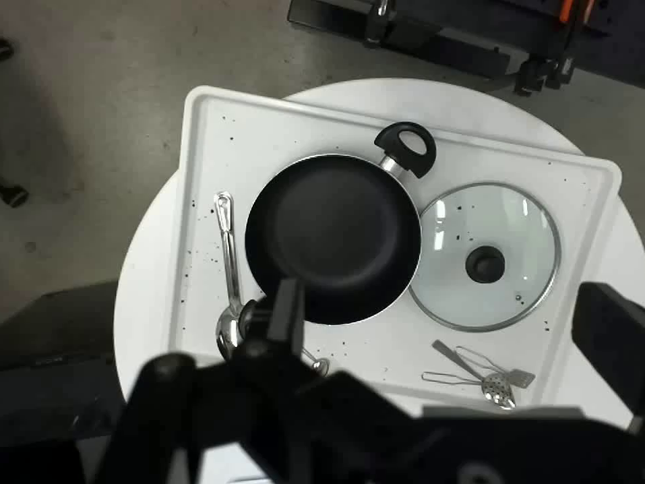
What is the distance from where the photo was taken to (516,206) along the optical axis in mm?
754

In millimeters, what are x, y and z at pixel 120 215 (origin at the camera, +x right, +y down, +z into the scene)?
(-682, -90, 1711)

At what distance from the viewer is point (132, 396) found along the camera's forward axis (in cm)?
10.0

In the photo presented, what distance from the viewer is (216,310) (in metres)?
0.849

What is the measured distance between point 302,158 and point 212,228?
18.9cm

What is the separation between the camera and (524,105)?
1479 millimetres

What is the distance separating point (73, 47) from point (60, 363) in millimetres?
993

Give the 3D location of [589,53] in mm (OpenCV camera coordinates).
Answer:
(303, -214, 549)

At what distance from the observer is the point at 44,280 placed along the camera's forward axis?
178.7 centimetres

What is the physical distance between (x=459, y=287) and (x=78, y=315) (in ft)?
3.903

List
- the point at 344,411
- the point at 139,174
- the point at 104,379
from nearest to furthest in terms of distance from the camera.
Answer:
the point at 344,411
the point at 104,379
the point at 139,174

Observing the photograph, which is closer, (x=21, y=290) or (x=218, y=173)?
(x=218, y=173)

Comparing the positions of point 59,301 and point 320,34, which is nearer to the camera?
point 320,34

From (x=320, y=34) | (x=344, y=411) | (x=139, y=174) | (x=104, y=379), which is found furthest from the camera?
(x=139, y=174)

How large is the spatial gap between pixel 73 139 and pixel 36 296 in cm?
58.6

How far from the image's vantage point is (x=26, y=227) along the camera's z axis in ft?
5.744

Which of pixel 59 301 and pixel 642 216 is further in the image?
pixel 59 301

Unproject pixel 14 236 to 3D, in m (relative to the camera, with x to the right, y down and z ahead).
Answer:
(-1.063, -0.020, 1.762)

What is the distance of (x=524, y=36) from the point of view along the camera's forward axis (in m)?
0.570

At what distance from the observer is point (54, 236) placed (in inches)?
68.82

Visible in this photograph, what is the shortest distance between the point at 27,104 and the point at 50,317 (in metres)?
0.696

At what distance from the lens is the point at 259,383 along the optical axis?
10.5cm

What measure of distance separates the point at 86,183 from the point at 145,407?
178.2 cm
